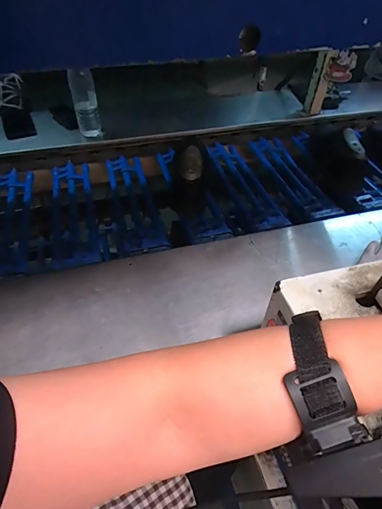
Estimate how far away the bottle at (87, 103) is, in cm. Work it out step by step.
Edge pixels: (78, 69), (93, 138)
Real size ≈ 18.3 cm
Apparent size = √((93 - 78)² + (138 - 69)²) = 71 px
Focal length ≈ 340 px
Distance = focal length · real size / apparent size = 340 · 18.3 / 71 = 87.6 cm
